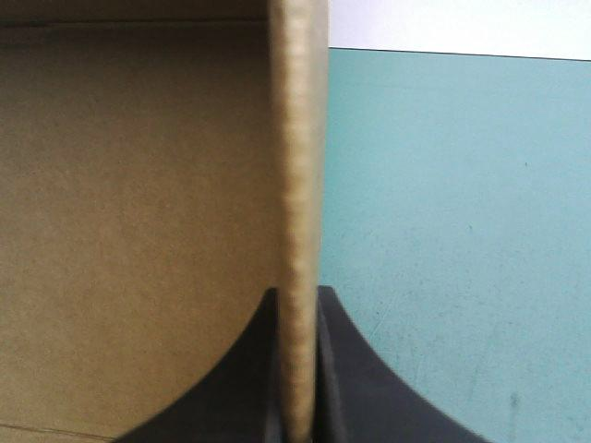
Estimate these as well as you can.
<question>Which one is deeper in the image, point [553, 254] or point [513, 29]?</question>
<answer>point [513, 29]</answer>
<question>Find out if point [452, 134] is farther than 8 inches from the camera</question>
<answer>yes</answer>
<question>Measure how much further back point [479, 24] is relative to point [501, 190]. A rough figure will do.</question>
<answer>~4 inches</answer>
